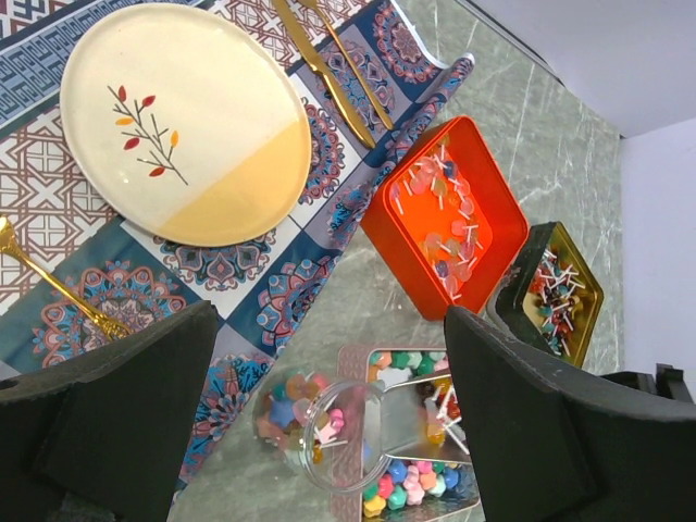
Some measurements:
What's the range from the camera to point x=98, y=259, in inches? Roughly 12.5in.
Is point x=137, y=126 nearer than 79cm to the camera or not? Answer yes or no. Yes.
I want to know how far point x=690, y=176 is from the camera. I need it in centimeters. Roughly 81.5cm.
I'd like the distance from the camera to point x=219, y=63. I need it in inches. Roughly 15.0in.
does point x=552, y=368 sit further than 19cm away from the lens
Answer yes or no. No.
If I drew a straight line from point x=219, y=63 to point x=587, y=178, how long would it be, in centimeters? Roughly 69.6cm.
